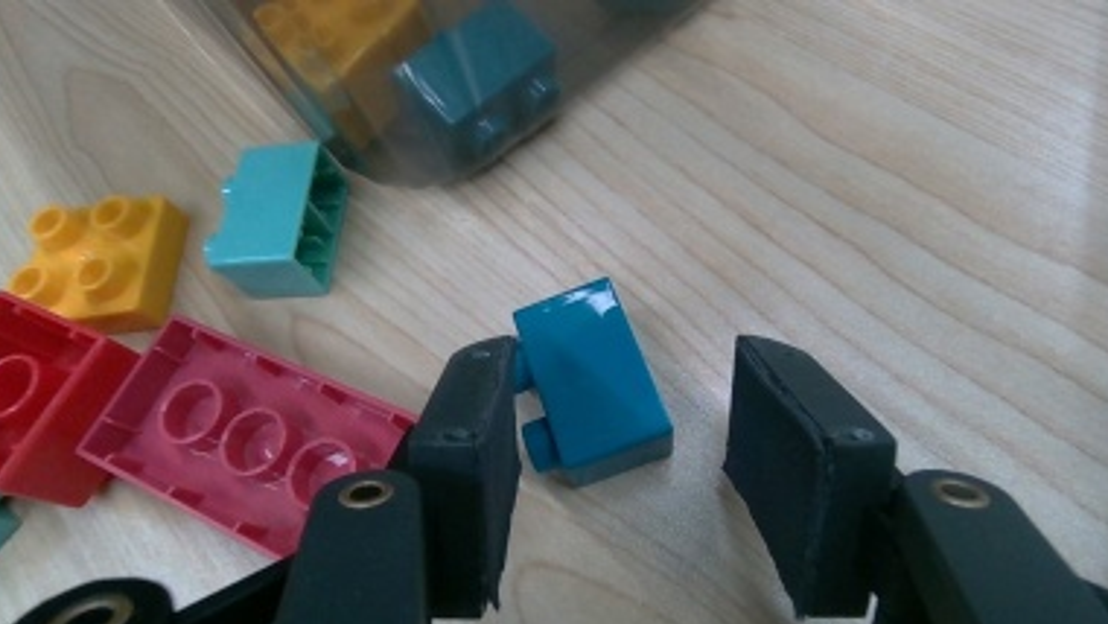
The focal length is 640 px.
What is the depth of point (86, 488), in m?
0.12
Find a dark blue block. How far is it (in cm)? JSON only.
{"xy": [590, 383], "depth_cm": 10.9}
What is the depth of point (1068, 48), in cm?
14.1
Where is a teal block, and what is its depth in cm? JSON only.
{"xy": [269, 220], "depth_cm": 13.4}
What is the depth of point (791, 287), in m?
0.13
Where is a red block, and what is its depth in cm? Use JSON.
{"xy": [16, 395], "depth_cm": 12.3}
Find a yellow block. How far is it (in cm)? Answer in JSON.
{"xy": [103, 263], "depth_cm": 14.0}
